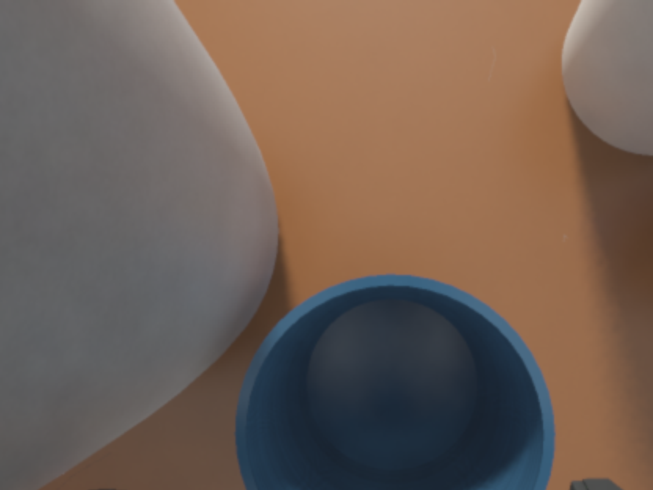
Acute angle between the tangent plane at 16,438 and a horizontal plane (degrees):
90
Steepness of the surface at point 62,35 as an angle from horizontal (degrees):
90
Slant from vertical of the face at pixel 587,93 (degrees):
4
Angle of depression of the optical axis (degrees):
83
